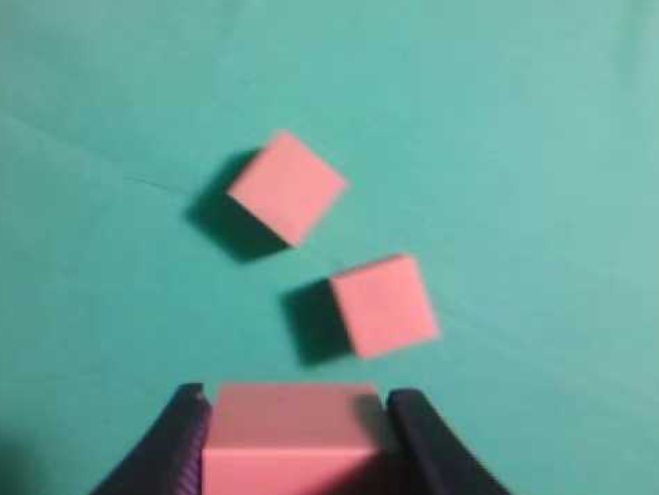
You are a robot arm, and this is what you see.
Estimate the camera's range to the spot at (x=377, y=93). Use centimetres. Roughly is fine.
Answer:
I'd estimate 27 cm.
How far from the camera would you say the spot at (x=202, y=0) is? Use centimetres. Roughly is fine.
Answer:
The spot at (x=202, y=0) sits about 26 cm away.
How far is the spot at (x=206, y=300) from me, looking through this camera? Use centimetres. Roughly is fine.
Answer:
26 cm, roughly.
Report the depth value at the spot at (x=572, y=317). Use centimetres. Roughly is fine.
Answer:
28 cm from the camera.
